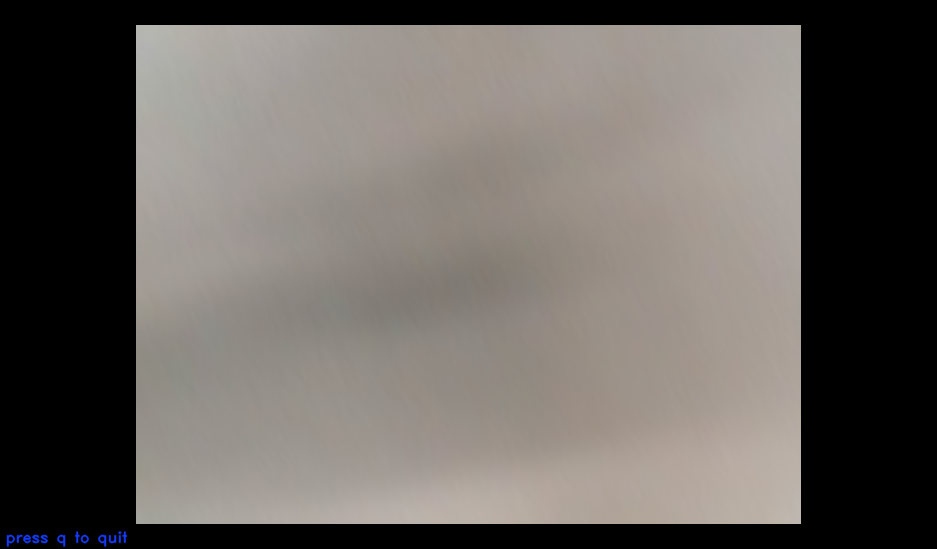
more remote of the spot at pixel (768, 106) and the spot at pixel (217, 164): The spot at pixel (217, 164)
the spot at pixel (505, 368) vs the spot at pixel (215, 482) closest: The spot at pixel (505, 368)
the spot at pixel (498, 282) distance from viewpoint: 48.0 centimeters
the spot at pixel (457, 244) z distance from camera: 47.4 centimeters
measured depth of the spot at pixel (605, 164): 44.0 centimeters
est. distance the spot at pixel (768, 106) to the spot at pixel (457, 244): 16.6 centimeters
